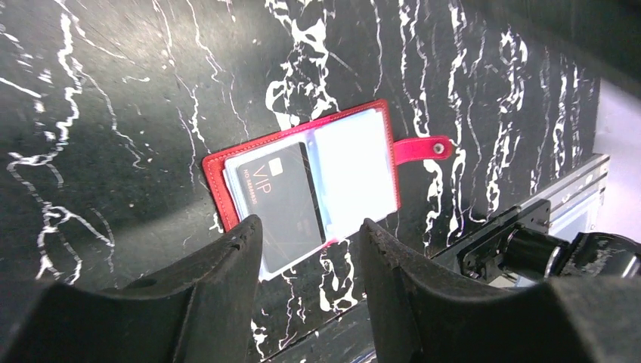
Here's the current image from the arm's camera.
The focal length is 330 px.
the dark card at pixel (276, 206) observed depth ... 23.2 cm
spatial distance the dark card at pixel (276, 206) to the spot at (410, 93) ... 16.1 cm
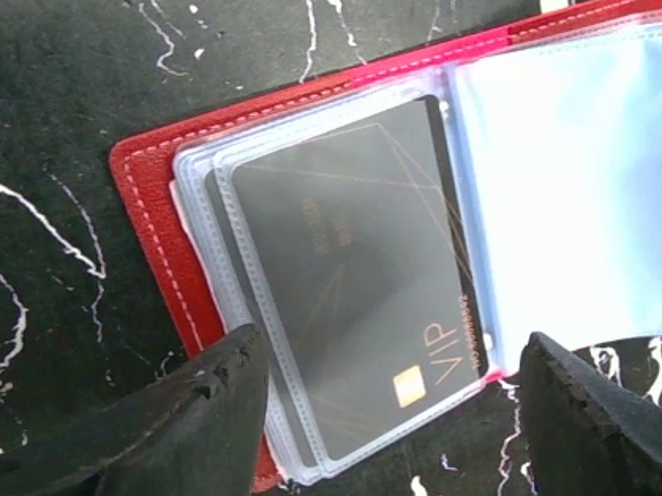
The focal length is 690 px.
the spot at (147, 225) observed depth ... 15.9 cm
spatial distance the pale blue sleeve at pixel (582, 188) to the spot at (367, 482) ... 11.1 cm
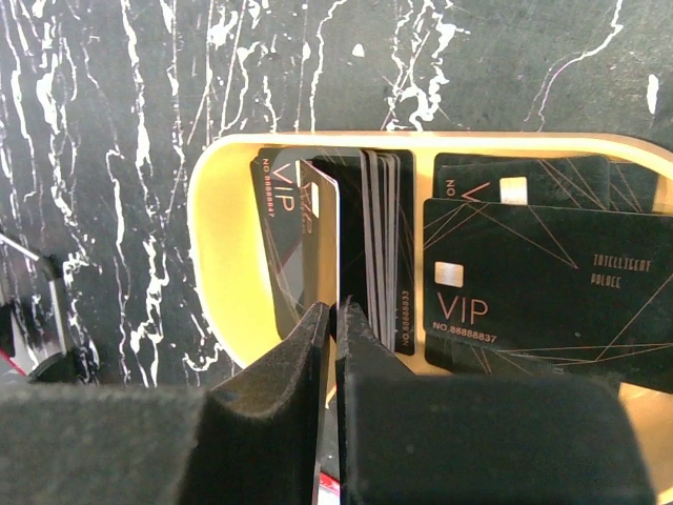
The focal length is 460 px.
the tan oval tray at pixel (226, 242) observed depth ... 20.9 cm
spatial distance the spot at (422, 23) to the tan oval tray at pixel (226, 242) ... 12.1 cm
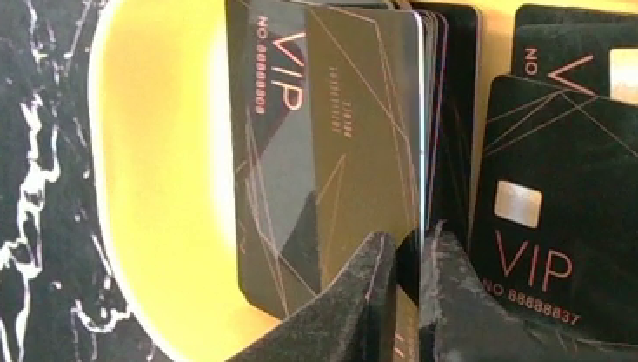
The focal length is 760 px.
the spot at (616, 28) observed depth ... 14.0 cm
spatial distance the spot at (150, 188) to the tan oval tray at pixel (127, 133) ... 1.7 cm
